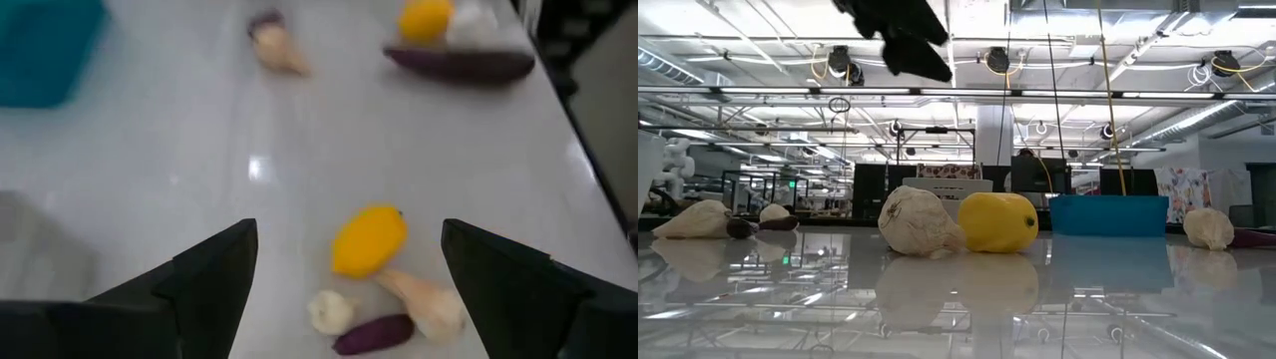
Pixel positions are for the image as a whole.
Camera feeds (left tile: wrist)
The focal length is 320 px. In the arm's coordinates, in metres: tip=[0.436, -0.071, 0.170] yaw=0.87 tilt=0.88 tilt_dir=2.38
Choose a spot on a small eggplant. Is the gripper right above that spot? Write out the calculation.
Small eggplant: pixel (374, 336)
Spot straight below the gripper: (322, 309)
Gap right in the image ≈ 0.038 m
Gap up in the image ≈ -0.017 m
Image right, in the arm's axes = (cos(yaw), sin(yaw)) = (cos(0.87), sin(0.87)) = (0.645, 0.764)
Image up, in the arm's axes = (-sin(yaw), cos(yaw)) = (-0.764, 0.645)
Move = gap right · image right + gap up · image up = 0.038 · (0.645, 0.764) + (-0.017) · (-0.764, 0.645) = (0.037, 0.018) m
Goal = tip + move = (0.436, -0.071) + (0.037, 0.018) = (0.473, -0.053) m
Length of the move = √(0.037² + 0.018²) = 0.041 m
Lined up (within 0.02 m)? 0.041 ≥ 0.02, so no
